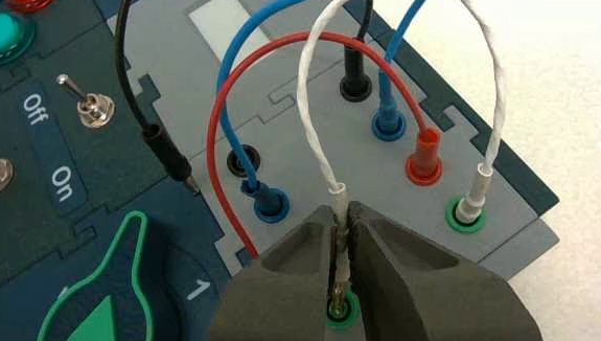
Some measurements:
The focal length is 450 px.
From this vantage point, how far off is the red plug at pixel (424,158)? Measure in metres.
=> 0.153 metres or so.
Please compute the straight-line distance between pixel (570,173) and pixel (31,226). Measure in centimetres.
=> Somewhere around 27.2 centimetres.
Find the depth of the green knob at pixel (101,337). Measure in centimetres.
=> 15.0 centimetres or so.
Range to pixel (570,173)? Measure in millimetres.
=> Looks like 244 millimetres.
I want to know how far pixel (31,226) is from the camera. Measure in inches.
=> Close to 7.6 inches.
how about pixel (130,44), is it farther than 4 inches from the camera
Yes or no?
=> yes
